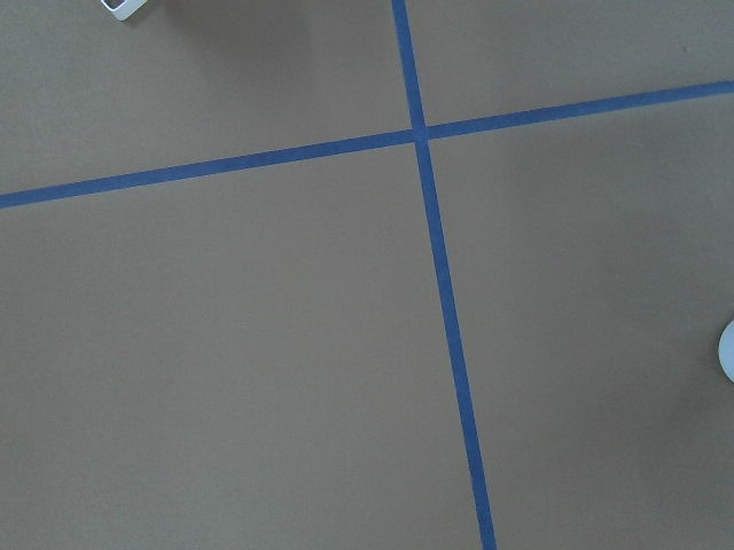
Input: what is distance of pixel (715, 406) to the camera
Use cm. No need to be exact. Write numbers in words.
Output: thirty-nine centimetres
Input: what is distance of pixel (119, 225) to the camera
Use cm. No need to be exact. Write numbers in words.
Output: thirty-nine centimetres
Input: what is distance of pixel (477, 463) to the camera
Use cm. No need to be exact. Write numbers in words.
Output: thirty-nine centimetres
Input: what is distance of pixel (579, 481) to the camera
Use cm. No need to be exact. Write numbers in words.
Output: thirty-nine centimetres
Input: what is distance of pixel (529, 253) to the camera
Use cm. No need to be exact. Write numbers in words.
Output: thirty-nine centimetres
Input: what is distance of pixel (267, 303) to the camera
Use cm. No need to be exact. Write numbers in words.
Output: thirty-nine centimetres
